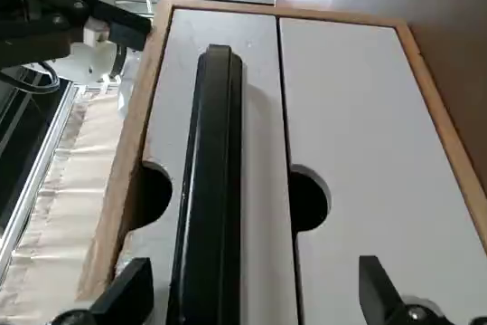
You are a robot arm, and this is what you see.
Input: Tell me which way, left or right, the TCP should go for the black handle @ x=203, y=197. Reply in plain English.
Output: In this image, the black handle @ x=203, y=197 sits on the gripper's left.
